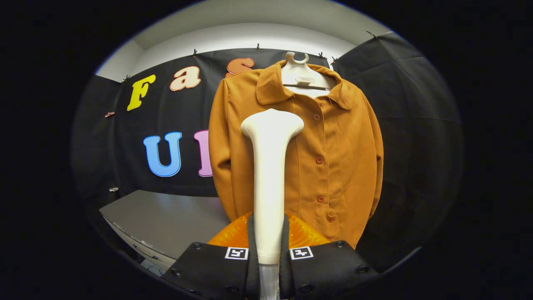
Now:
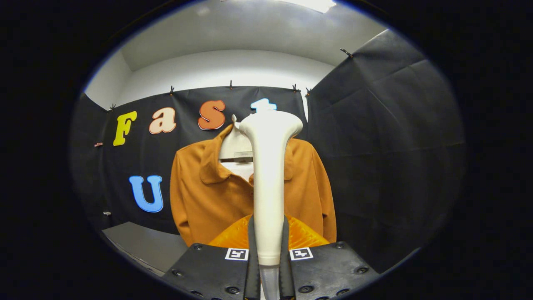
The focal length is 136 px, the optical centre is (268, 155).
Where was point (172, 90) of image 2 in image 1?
[195, 52]
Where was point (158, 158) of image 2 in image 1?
[180, 113]
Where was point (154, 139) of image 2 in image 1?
[175, 96]
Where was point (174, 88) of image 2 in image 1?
[198, 51]
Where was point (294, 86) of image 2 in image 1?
[320, 54]
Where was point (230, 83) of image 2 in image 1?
[258, 46]
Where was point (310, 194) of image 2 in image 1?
[367, 130]
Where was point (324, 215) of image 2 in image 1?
[378, 157]
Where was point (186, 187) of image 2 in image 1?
[235, 111]
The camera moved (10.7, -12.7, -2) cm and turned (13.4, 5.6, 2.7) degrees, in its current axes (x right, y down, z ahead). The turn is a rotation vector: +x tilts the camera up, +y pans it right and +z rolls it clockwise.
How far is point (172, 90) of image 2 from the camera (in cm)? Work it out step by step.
In image 1: (195, 52)
Lens distortion: too large to triangulate
Depth by eye ~ 80.1 cm
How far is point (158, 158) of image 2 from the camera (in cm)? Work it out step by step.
In image 1: (180, 113)
Lens distortion: too large to triangulate
Depth by eye ~ 69.8 cm
